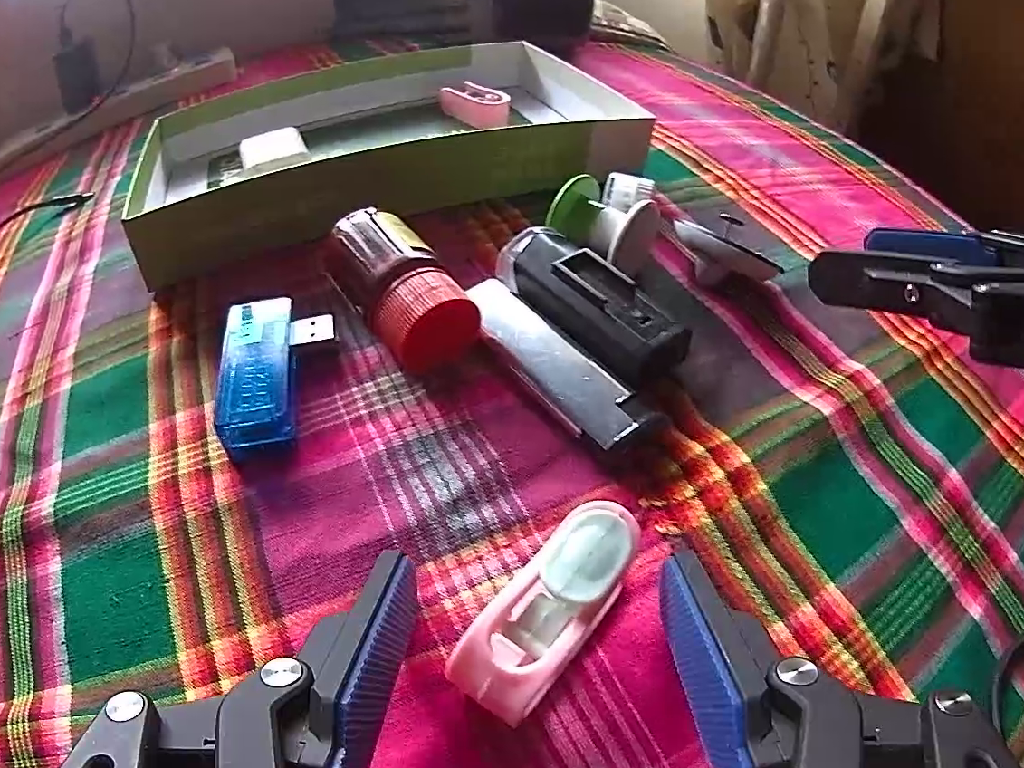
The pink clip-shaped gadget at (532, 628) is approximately 19 mm in width.
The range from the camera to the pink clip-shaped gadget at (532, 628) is 103 mm.
